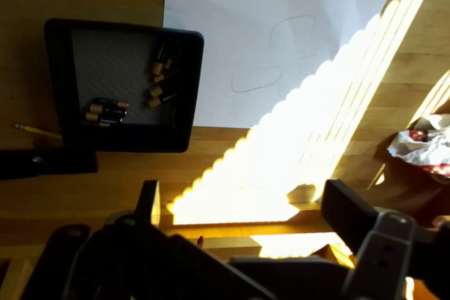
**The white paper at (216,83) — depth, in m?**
Estimated at 0.430 meters.

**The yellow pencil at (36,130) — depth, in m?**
Estimated at 0.443 meters.

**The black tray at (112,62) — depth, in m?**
Estimated at 0.389 meters.

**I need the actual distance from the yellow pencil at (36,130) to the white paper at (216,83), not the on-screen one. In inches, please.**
That's roughly 10.6 inches.

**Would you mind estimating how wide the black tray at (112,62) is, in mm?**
About 174 millimeters, judging by the image.

